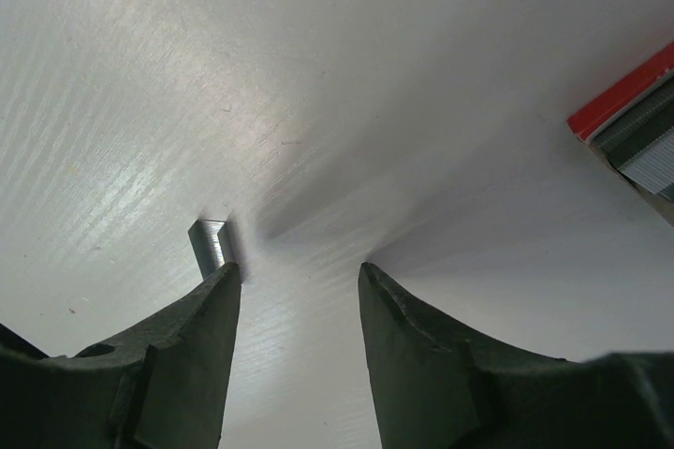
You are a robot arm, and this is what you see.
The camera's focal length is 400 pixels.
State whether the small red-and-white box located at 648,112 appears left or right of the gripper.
Right
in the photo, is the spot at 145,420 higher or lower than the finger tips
Lower
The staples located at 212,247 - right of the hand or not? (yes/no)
No
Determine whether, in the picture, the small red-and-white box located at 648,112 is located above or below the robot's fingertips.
Above
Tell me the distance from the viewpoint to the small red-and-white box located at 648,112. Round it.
4 inches
